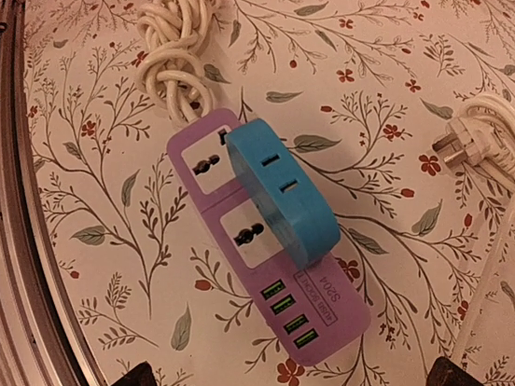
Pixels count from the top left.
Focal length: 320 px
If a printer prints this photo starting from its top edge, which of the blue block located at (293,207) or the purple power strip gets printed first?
The blue block
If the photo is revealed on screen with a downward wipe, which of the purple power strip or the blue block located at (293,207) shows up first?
The blue block
